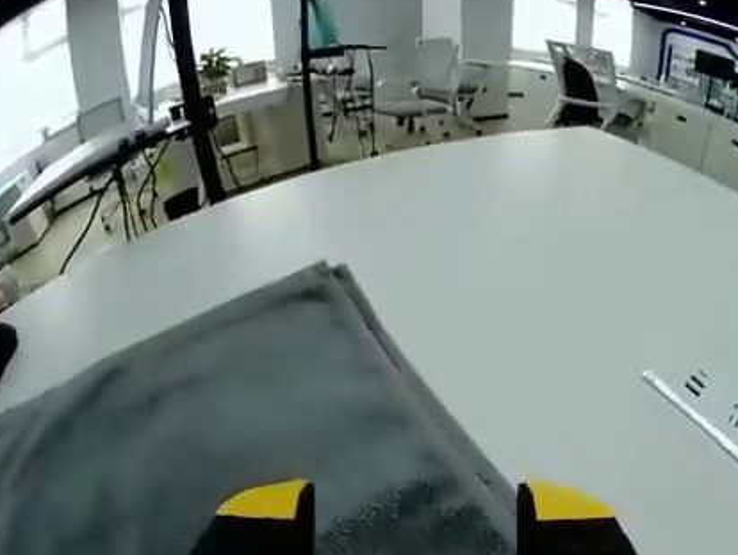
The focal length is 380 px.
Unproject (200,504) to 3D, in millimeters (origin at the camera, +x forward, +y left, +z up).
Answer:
(151, 89, -110)

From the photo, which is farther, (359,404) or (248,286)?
(248,286)

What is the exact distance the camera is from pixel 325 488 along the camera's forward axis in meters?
0.157

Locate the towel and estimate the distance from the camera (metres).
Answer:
[209,438], 0.185 metres

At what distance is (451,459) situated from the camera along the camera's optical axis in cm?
16.4

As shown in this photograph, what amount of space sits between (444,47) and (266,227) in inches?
118.19

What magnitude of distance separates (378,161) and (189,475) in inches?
18.21

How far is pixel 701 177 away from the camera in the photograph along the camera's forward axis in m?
0.490

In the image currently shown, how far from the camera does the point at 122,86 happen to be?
3067mm

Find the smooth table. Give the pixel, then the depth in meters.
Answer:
(619, 277), 0.266 meters

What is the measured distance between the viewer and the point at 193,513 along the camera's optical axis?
14.7 centimetres

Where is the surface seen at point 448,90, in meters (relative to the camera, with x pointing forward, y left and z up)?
(2.628, -0.576, 1.471)

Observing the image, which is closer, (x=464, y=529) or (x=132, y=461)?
(x=464, y=529)

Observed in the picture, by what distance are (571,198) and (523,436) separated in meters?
0.324

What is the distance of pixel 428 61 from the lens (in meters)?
2.755

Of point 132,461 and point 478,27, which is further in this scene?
point 478,27

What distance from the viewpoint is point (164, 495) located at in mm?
155

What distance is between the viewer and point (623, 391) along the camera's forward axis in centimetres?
17.9

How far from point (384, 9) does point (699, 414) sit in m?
4.830
